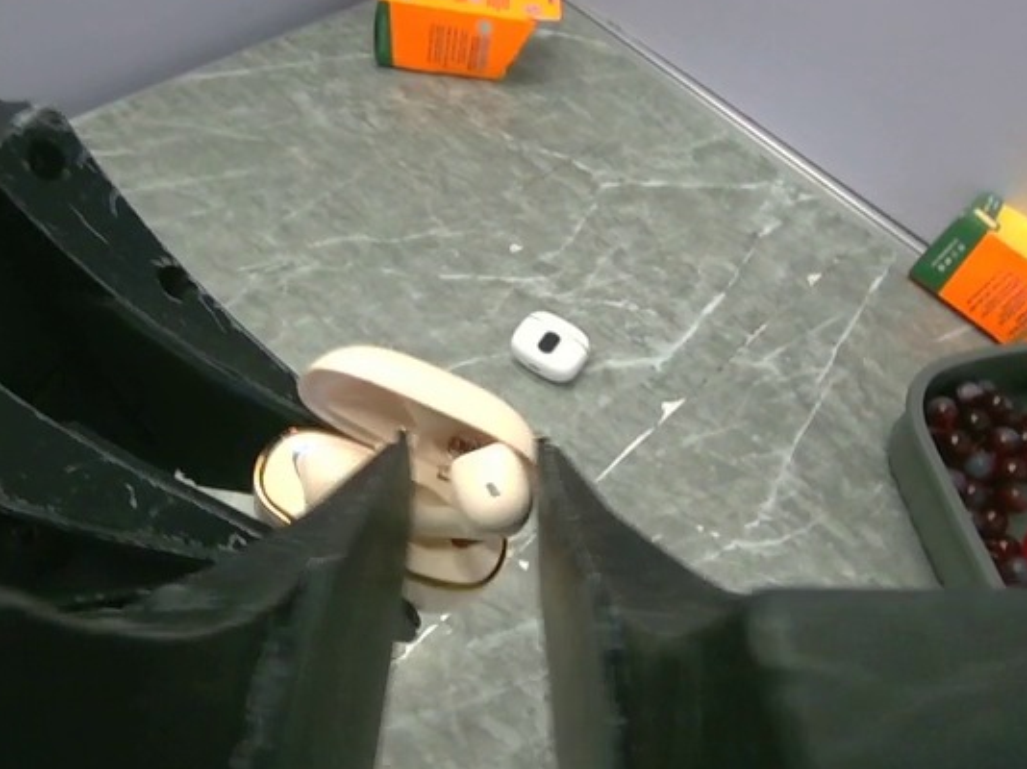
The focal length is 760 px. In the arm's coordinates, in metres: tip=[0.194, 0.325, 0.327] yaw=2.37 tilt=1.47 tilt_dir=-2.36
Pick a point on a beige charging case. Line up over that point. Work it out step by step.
Beige charging case: pixel (374, 393)
Where the gripper would land: (469, 462)
Gap right in the image ≈ -0.020 m
Gap up in the image ≈ 0.013 m
Image right, in the arm's axes = (cos(yaw), sin(yaw)) = (cos(2.37), sin(2.37)) = (-0.717, 0.697)
Image up, in the arm's axes = (-sin(yaw), cos(yaw)) = (-0.697, -0.717)
Move = gap right × image right + gap up × image up = -0.020 × (-0.717, 0.697) + 0.013 × (-0.697, -0.717) = (0.005, -0.023) m
New position = tip + move = (0.194, 0.325) + (0.005, -0.023) = (0.199, 0.302) m
Distance to move = √(0.005² + (-0.023)²) = 0.024 m
Lined up already (within 0.02 m)? 0.024 ≥ 0.02, so no
